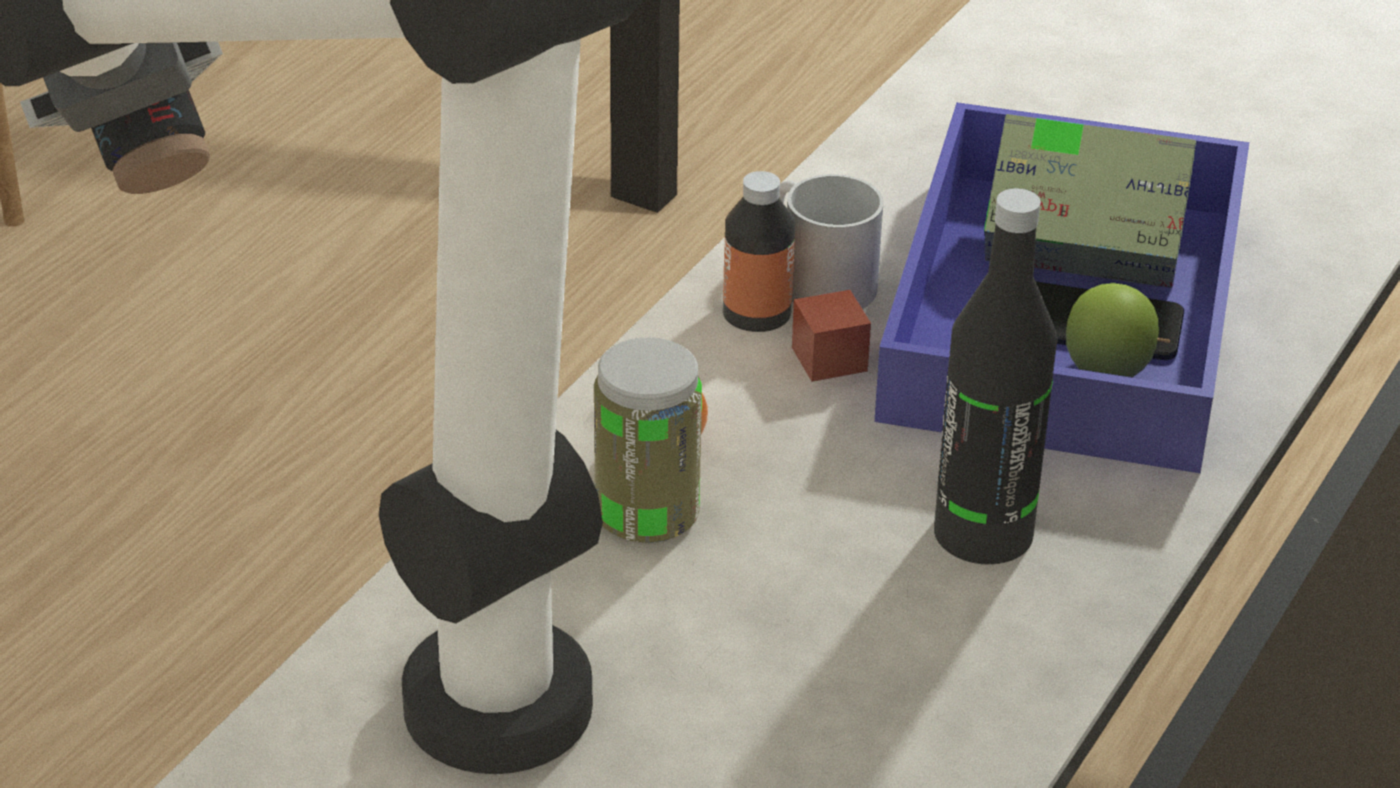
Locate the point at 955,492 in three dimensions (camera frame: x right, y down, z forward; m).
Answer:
(0.189, 0.073, 1.983)

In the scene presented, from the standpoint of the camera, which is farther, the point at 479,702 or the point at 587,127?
the point at 587,127

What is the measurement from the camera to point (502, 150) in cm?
152.3

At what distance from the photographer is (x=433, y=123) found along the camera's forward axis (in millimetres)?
4024

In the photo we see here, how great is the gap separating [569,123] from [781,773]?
1.726 feet

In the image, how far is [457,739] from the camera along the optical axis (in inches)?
71.28

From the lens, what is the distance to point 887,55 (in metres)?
4.206

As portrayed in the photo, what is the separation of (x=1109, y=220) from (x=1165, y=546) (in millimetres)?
347

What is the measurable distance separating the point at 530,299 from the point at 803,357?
622 mm

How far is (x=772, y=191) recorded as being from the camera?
2175 millimetres

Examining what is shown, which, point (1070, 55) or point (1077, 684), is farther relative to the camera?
point (1070, 55)

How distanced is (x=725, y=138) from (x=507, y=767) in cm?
227.9

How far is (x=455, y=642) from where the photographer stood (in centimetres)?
179.9

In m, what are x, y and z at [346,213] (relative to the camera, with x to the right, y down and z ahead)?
(-0.505, -0.258, 3.828)

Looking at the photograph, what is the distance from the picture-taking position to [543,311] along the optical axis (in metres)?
1.617

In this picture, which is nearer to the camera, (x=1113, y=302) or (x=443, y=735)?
(x=443, y=735)

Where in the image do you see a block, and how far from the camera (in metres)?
[831,335], 2.164 metres

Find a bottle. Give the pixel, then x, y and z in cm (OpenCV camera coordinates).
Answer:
(997, 400), at (21.3, 0.5, 191.6)

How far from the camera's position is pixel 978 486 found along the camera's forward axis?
196.7 centimetres
